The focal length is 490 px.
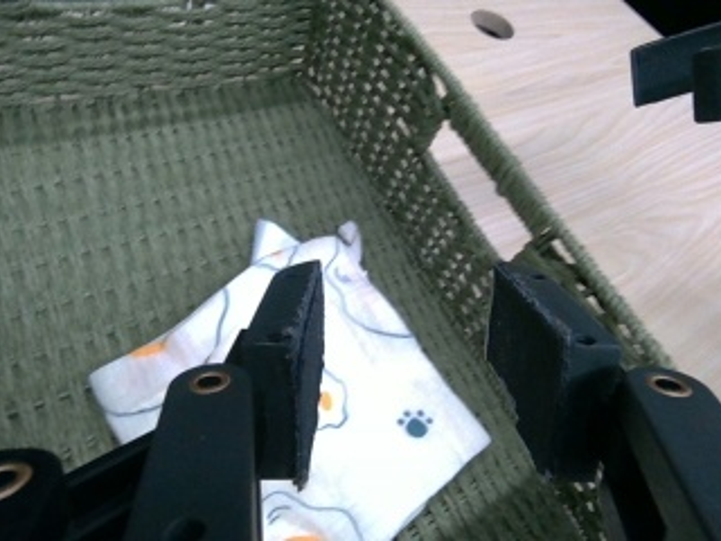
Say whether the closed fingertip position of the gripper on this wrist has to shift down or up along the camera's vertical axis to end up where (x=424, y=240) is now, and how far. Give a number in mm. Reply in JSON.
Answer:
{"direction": "up", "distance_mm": 25}

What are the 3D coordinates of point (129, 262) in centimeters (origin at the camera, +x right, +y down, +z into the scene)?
(-12.9, -0.4, 27.2)

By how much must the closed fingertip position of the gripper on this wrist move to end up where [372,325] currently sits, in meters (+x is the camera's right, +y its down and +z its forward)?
(-0.004, 0.024, 0.154)

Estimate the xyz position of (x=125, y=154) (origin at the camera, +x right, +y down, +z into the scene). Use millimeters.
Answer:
(-149, -73, 307)

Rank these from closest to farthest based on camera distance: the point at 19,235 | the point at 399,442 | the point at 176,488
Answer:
1. the point at 176,488
2. the point at 399,442
3. the point at 19,235

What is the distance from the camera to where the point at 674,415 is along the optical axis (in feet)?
0.202

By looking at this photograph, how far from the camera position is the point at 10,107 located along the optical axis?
0.299 meters

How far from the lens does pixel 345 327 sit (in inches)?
10.38

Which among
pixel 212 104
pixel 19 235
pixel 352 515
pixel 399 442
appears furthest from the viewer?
pixel 212 104

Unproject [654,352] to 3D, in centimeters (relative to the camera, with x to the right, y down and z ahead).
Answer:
(11.5, 3.2, 18.9)

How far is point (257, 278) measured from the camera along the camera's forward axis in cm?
25.6

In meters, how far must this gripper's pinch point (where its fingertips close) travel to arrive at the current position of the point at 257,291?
0.153

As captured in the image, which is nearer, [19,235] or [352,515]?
[352,515]

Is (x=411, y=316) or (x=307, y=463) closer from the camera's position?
(x=307, y=463)

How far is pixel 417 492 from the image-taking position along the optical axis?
0.769 ft

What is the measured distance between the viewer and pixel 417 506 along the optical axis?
23.2cm

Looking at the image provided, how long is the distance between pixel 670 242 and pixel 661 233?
10 millimetres

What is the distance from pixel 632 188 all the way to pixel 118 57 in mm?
422

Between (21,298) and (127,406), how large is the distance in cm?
8.6

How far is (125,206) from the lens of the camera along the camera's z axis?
0.947 feet

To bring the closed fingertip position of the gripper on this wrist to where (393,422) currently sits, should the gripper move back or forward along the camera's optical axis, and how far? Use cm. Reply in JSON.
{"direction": "forward", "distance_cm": 13.4}

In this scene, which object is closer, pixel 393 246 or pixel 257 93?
pixel 393 246

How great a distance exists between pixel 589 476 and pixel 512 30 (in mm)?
544

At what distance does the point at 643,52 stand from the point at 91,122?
0.310 meters

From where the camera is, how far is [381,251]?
1.042 feet

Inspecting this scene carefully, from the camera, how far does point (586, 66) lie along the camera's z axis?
1.711 feet

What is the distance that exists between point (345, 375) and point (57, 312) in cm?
15.1
